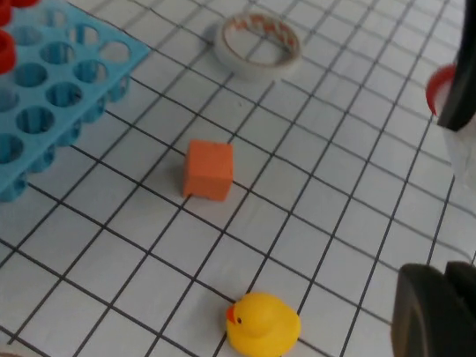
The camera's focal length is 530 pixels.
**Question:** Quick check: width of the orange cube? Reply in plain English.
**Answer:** That'd be about 3.8 centimeters.

